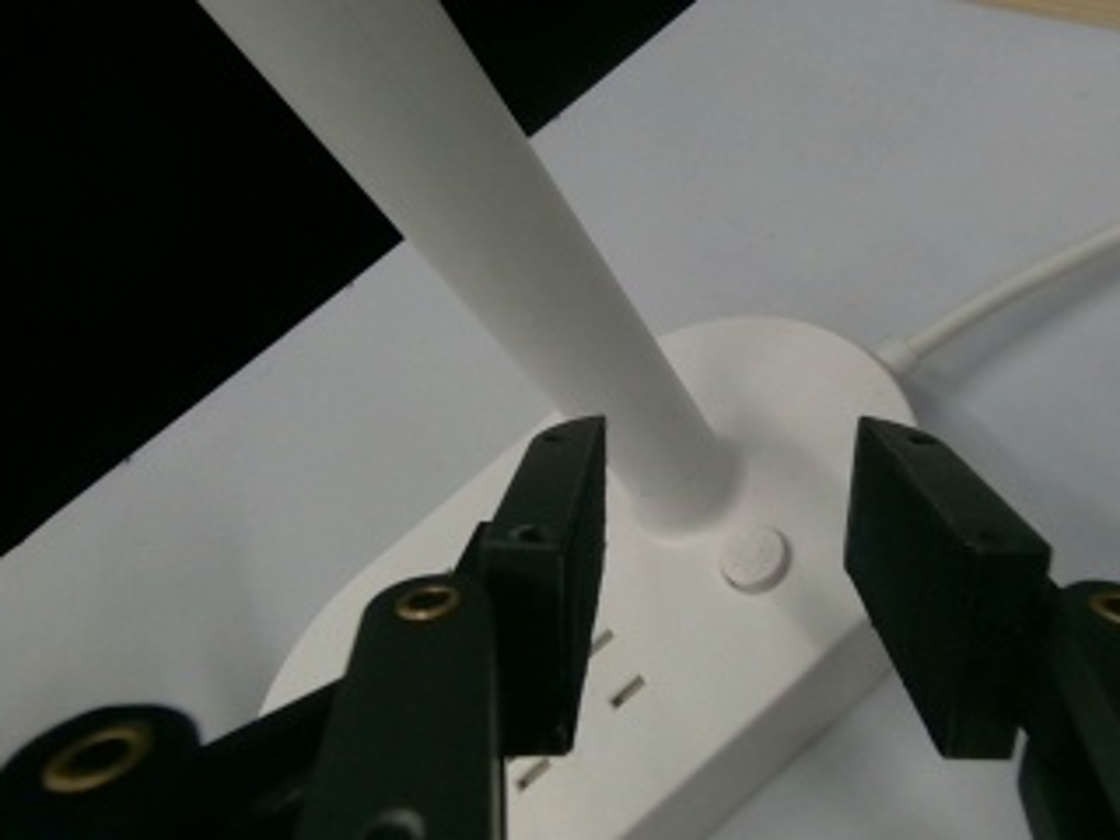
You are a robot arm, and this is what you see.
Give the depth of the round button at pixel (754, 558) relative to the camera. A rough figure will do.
Around 0.16 m.
